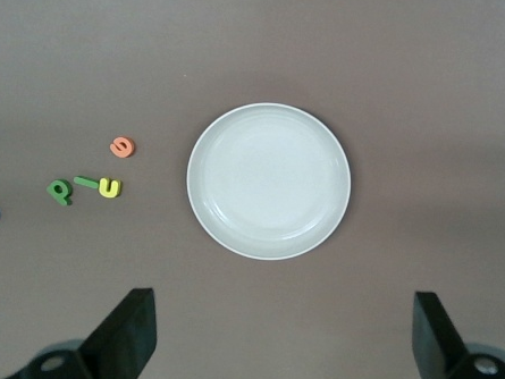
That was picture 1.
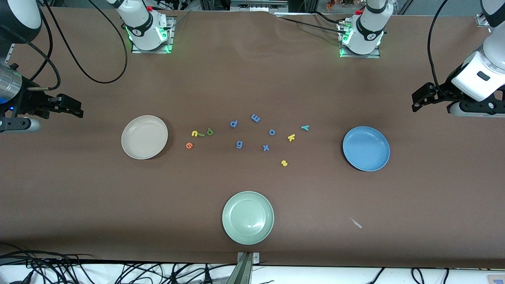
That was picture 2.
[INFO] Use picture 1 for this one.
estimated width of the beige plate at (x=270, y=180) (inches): 8
